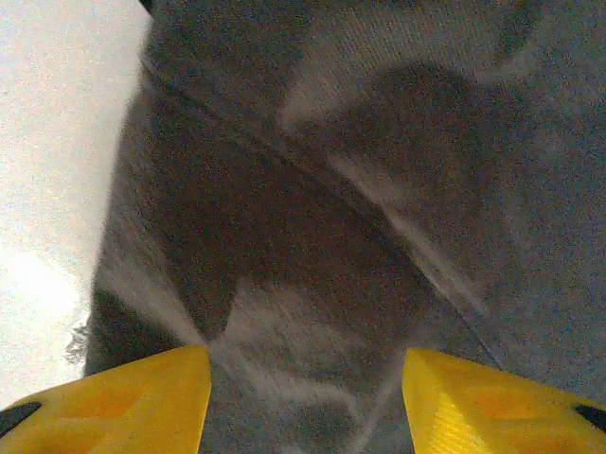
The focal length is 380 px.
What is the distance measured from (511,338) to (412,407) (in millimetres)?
54

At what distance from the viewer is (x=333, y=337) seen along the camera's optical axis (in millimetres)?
109

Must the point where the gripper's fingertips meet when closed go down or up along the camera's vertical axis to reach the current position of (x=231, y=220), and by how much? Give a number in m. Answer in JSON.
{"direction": "up", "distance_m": 0.036}

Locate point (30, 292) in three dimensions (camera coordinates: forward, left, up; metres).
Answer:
(0.091, 0.067, -0.016)

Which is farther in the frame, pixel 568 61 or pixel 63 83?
pixel 568 61

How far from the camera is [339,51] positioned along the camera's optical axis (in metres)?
0.093

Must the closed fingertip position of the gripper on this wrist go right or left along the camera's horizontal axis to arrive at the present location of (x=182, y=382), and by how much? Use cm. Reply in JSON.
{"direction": "left", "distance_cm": 2.5}

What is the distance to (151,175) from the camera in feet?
0.297

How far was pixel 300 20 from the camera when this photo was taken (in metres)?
0.090

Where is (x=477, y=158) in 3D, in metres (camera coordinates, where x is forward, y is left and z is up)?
(0.106, -0.050, 0.020)

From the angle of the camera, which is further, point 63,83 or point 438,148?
point 438,148

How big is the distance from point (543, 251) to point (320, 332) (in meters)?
0.075

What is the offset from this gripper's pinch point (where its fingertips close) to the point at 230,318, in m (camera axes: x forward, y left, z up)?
(0.008, 0.021, 0.010)

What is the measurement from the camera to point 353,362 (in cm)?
11.3

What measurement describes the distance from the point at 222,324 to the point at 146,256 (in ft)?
0.089

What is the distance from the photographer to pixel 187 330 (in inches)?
3.96

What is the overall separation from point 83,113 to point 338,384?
0.100 metres

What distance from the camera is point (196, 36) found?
0.283 ft

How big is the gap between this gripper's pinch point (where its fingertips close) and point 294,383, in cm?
2.1

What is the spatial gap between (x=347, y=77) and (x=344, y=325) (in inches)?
2.69

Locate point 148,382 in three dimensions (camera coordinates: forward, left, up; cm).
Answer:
(7.2, 3.0, -3.0)

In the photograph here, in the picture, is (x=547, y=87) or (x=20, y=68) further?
(x=547, y=87)

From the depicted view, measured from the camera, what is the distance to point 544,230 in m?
0.115

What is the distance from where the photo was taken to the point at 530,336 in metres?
0.123
